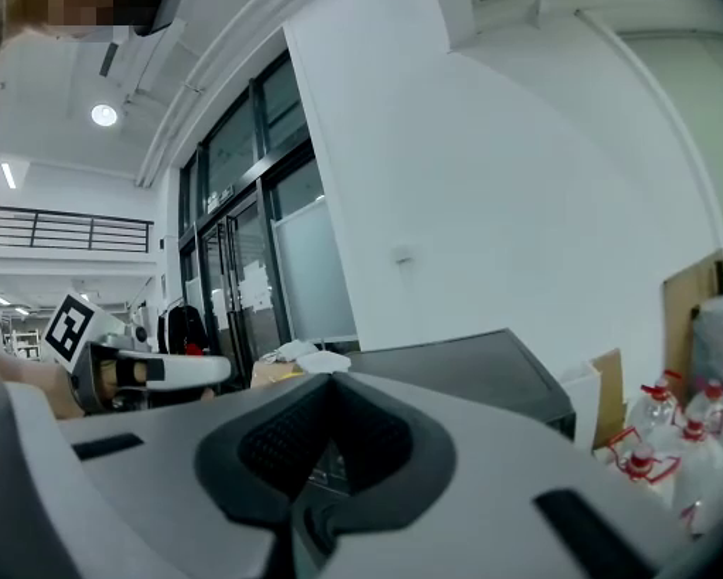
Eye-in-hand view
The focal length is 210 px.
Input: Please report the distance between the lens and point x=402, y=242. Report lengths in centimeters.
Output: about 112.4 cm
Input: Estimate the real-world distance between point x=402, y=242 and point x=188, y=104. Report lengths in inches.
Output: about 168.4 in
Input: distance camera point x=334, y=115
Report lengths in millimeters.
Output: about 1206 mm
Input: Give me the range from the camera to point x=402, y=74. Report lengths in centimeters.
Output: about 97.0 cm
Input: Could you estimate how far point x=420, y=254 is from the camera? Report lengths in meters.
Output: about 1.087 m
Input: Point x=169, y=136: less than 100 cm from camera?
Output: nope
